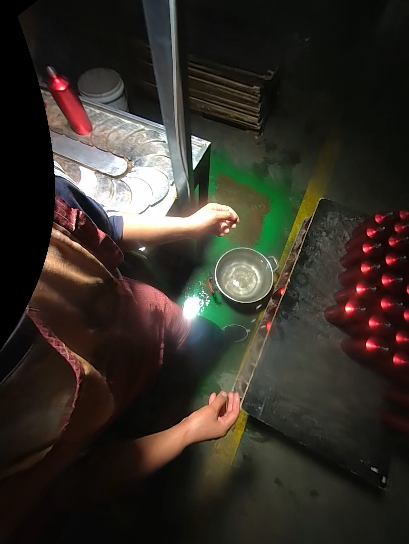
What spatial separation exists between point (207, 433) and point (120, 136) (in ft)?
3.44

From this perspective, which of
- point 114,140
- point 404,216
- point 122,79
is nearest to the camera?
point 114,140

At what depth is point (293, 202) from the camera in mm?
1595

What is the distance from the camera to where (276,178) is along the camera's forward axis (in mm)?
1656

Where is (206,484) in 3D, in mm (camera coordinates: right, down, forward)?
(9, 1060, 1044)

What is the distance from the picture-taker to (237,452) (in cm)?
108.1

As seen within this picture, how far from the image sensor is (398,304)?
0.83 m

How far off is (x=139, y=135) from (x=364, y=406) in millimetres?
1490

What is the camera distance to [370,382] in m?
0.94

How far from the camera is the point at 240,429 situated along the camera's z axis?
44.46 inches

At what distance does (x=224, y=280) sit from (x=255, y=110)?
50.87 inches

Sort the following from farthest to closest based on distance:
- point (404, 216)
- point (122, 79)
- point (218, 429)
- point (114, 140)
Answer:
1. point (122, 79)
2. point (404, 216)
3. point (114, 140)
4. point (218, 429)

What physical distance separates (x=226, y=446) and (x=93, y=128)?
1640mm

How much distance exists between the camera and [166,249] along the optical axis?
4.515 feet

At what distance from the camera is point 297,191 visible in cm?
162.1

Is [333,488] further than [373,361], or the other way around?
[333,488]

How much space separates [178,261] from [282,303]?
0.69 metres

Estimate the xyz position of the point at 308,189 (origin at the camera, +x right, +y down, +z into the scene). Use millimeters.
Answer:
(800, -635, 1618)

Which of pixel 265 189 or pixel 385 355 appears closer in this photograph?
pixel 385 355

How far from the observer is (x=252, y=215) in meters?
1.55

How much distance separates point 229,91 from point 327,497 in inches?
96.72

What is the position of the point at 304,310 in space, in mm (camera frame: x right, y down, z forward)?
(487, 190, 1025)

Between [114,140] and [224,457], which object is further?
[224,457]
